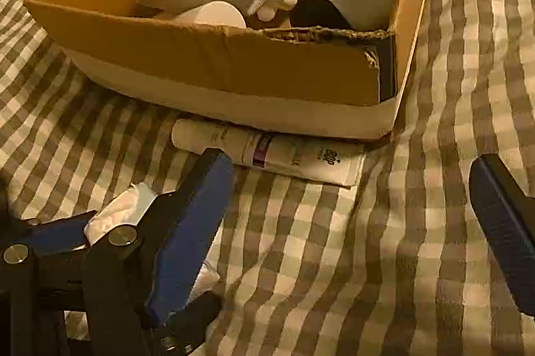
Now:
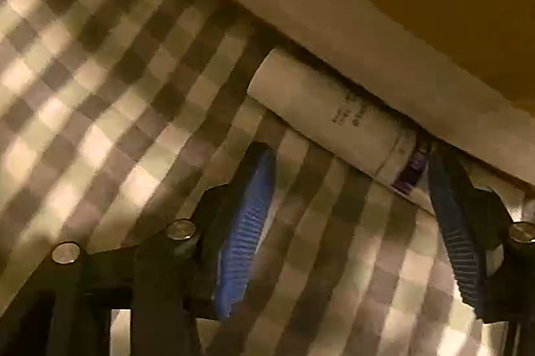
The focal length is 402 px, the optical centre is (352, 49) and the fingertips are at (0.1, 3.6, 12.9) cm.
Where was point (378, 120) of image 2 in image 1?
[234, 133]
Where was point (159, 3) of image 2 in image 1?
[128, 119]
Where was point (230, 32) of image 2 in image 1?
[165, 120]
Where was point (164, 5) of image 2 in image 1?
[131, 119]
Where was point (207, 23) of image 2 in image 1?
[153, 120]
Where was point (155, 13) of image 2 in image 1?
[127, 125]
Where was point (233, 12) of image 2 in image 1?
[165, 110]
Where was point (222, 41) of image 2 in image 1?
[161, 126]
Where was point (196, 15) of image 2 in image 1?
[147, 119]
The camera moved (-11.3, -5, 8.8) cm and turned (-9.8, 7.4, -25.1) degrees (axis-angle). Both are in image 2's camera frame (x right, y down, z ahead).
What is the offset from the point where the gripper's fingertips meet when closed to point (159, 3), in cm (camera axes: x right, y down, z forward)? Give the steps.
In image 1: (128, 119)
Lens distortion: too large to triangulate
Estimated depth ≈ 13.6 cm
Right of the camera ≈ -7.1 cm
Down from the camera ≈ -1.7 cm
From the fingertips = (right, down, depth) − fingertips = (-7.1, -1.7, 13.6) − (0.1, 3.6, 12.9) = (-7.2, -5.3, 0.7) cm
Between the fingers? no
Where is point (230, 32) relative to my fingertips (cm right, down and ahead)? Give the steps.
In image 1: (165, 120)
Lens distortion: too large to triangulate
Estimated depth ≈ 14.0 cm
Right of the camera ≈ -4.4 cm
Down from the camera ≈ -0.6 cm
From the fingertips = (right, down, depth) − fingertips = (-4.4, -0.6, 14.0) − (0.1, 3.6, 12.9) = (-4.5, -4.2, 1.1) cm
Between the fingers? no
